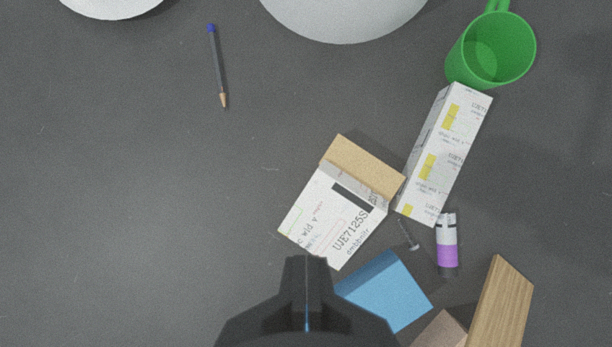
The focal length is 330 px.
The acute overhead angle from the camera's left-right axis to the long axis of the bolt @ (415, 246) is 61°.
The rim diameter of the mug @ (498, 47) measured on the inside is 0.068 m.
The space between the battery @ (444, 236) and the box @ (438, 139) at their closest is 0.009 m.
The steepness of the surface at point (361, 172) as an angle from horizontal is 0°.
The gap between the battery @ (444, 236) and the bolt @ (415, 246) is 0.019 m.
